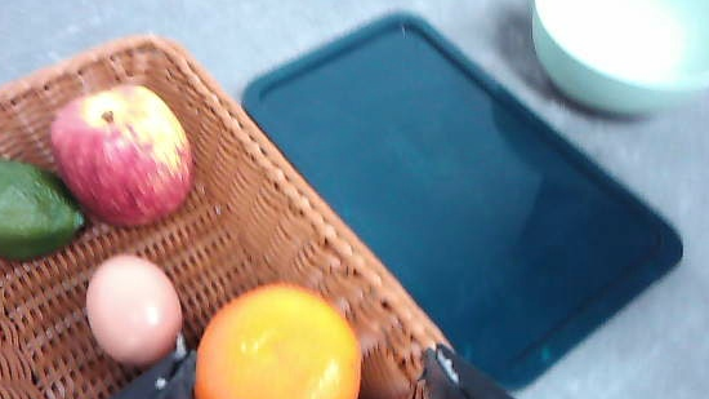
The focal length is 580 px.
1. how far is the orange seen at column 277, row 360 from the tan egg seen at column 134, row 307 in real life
8.1 cm
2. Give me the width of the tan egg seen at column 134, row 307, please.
4.5 cm
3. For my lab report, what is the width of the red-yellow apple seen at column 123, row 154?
6.8 cm
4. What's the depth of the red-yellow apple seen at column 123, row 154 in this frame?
30.2 cm
